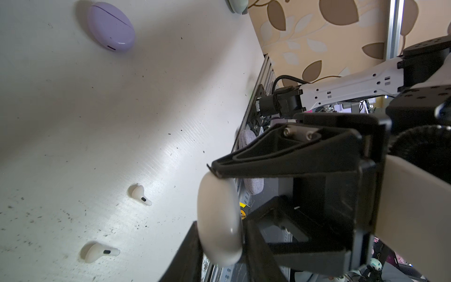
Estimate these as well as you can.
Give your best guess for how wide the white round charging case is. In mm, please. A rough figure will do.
21mm
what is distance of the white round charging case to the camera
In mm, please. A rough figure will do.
73mm
